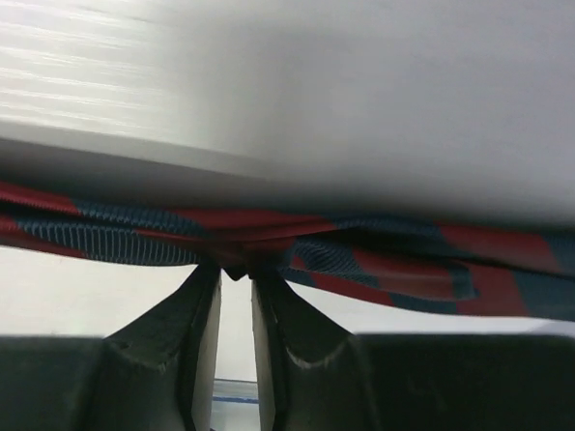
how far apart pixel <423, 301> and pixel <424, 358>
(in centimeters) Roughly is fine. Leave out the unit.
12
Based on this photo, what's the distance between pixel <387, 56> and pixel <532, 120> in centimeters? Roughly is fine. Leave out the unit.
4
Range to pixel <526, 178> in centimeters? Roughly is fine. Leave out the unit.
11
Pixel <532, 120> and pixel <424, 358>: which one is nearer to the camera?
pixel <424, 358>
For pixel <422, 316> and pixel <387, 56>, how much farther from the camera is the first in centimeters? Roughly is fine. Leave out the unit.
12
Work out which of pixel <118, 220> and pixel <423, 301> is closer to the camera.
pixel <118, 220>
